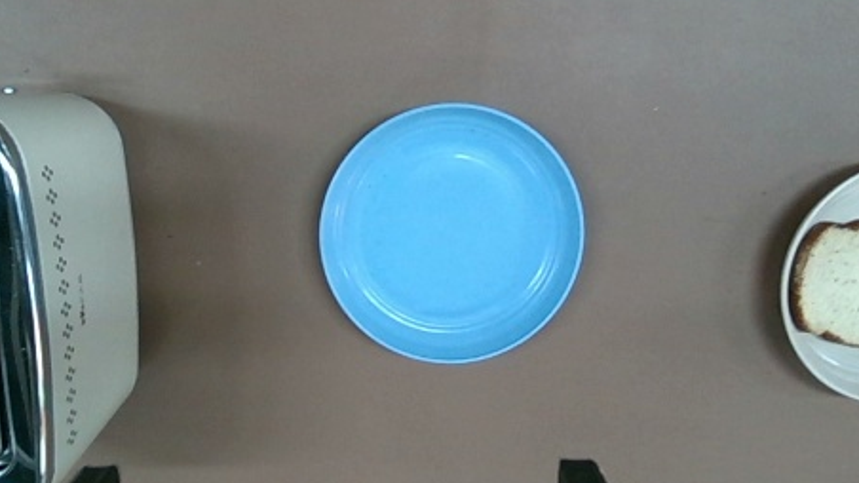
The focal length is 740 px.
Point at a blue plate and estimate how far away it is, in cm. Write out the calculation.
Pixel: (451, 229)
Endpoints: (320, 232), (584, 232)
Size in the image = 584 - 320 = 264 px
Actual size ~ 20.0 cm
Depth = focal length * actual size / size in the image = 740 * 20.0 / 264 = 56.1 cm
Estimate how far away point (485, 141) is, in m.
0.555
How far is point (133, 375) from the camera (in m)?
0.555
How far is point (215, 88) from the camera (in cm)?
55.2
